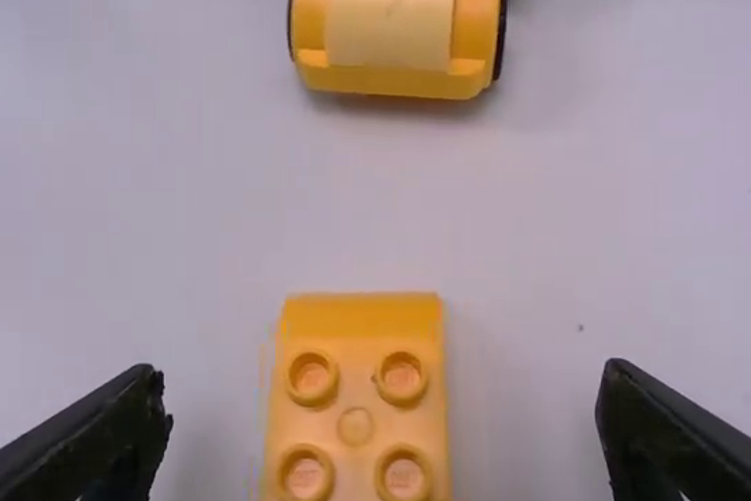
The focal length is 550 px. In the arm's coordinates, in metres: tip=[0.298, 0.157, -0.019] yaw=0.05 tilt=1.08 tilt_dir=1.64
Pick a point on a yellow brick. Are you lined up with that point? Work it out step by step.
Yellow brick: pixel (355, 427)
Where the gripper would land if it went straight down: (381, 394)
Error right in the picture ≈ -0.004 m
Error up in the picture ≈ -0.005 m
Picture right, in the arm's axes = (cos(yaw), sin(yaw)) = (cos(0.05), sin(0.05)) = (0.999, 0.050)
Picture up, in the arm's axes = (-sin(yaw), cos(yaw)) = (-0.050, 0.999)
Move = error right * picture right + error up * picture up = -0.004 * (0.999, 0.050) + (-0.005) * (-0.050, 0.999) = (-0.004, -0.005) m
Goal = tip + move = (0.298, 0.157) + (-0.004, -0.005) = (0.294, 0.152) m
Length of the move = sqrt((-0.004)^2 + (-0.005)^2) = 0.006 m
Lined up (within 0.02 m)? 0.006 < 0.02, so yes
